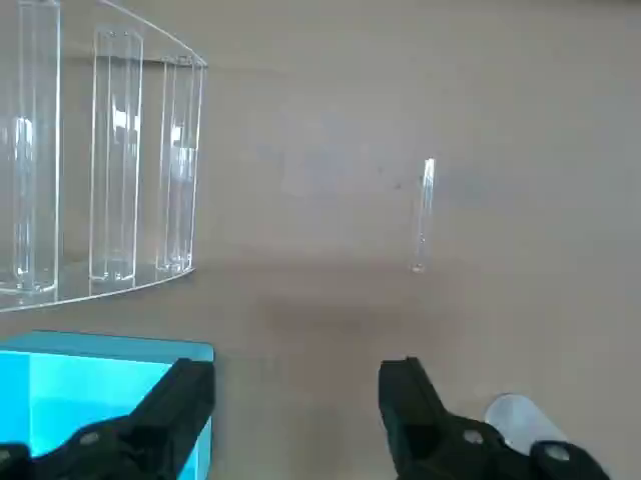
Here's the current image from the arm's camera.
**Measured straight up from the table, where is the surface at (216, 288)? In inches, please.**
Its height is 0.0 in.

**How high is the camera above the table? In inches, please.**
The camera is at 23.6 in.

